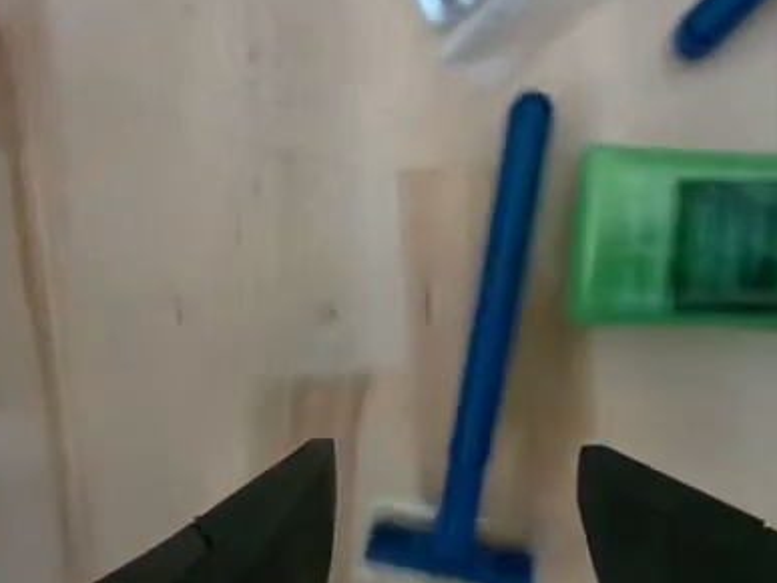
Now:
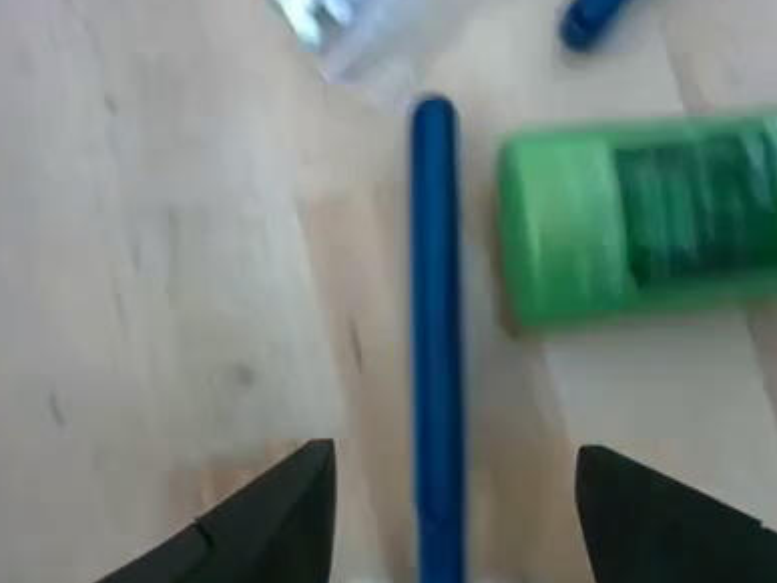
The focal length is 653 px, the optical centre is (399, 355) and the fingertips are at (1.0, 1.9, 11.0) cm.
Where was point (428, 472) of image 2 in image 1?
[462, 424]
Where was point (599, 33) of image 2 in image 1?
[711, 45]
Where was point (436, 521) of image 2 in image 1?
[461, 465]
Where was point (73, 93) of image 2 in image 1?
[220, 37]
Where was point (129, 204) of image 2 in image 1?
[256, 146]
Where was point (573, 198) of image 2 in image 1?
[630, 218]
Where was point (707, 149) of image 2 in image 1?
[769, 195]
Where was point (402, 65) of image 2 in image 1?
[513, 50]
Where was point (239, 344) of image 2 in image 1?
[329, 286]
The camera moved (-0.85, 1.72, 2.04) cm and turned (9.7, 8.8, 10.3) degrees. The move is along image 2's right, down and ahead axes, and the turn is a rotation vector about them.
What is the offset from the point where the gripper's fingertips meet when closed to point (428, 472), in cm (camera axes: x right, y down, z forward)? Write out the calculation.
Match in image 1: (462, 424)
Lens distortion: small
Without the rotation = (462, 424) rotated by (-9.7, -8.8, -10.3) degrees = (384, 534)
Shift in y = 534 - 472 = 62 px
Pixels from centre = 534 - 355 = 179 px
Depth = (focal length * move down - pixels from centre * move ahead) / shift = (653 * 1.72 - 179 * 2.04) / 62 = (1123.16 - 365.16) / 62 = 758 / 62 = 12.2 cm
Right of the camera = (x - centre x) * depth / focal length = (428 - 399) * 12.2 / 653 = 0.5 cm
Down from the camera = (y - centre y) * depth / focal length = (472 - 355) * 12.2 / 653 = 2.2 cm
Offset = (right, down, depth) - fingertips = (0.5, 2.2, 12.2) - (1.0, 1.9, 11.0) = (-0.5, 0.3, 1.2) cm
Between the fingers? maybe
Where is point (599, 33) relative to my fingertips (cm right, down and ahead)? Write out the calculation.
Match in image 1: (711, 45)
Lens distortion: small
Without the rotation = (711, 45) rotated by (-9.7, -8.8, -10.3) degrees = (537, 147)
Shift in y = 147 - 33 = 114 px
Pixels from centre = 147 - 355 = -208 px
Depth = (focal length * move down - pixels from centre * move ahead) / shift = (653 * 1.72 - (-208) * 2.04) / 114 = (1123.16 - (-424.32)) / 114 = 1547.48 / 114 = 13.6 cm
Right of the camera = (x - centre x) * depth / focal length = (599 - 399) * 13.6 / 653 = 4.2 cm
Down from the camera = (y - centre y) * depth / focal length = (33 - 355) * 13.6 / 653 = -6.7 cm
Offset = (right, down, depth) - fingertips = (4.2, -6.7, 13.6) - (1.0, 1.9, 11.0) = (3.2, -8.6, 2.6) cm
Between the fingers? no
